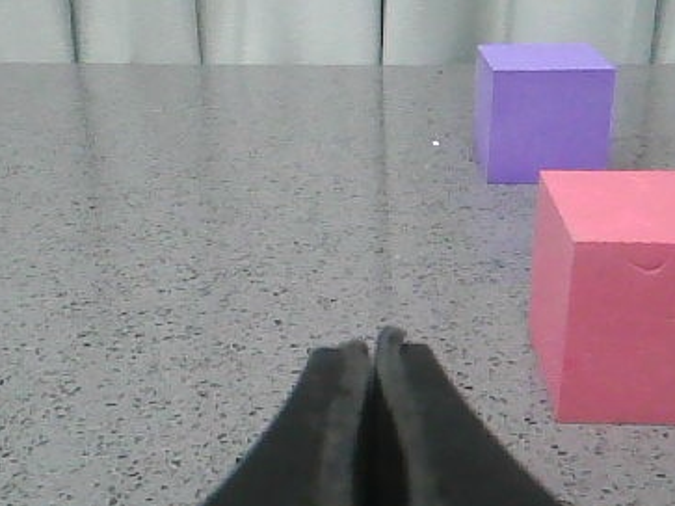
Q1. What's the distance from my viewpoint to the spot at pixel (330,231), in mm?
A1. 415 mm

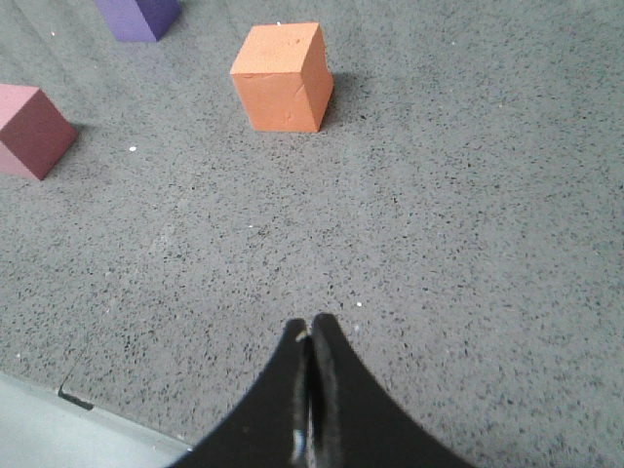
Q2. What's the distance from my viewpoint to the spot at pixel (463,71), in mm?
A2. 405 mm

